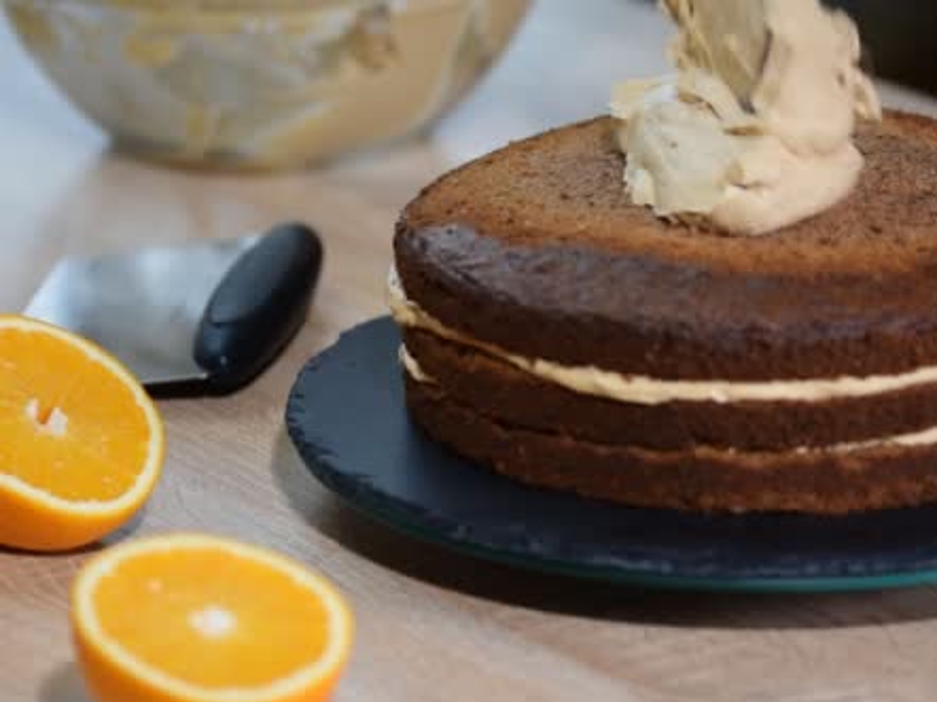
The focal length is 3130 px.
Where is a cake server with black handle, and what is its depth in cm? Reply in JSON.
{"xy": [189, 306], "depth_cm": 111.4}
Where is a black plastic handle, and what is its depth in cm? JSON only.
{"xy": [259, 306], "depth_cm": 109.5}
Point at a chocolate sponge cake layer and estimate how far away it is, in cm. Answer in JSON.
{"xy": [759, 329], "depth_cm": 89.6}
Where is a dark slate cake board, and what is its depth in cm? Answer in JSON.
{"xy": [776, 546], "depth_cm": 89.1}
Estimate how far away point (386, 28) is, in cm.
129.4
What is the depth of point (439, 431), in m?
0.96
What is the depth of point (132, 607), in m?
0.82
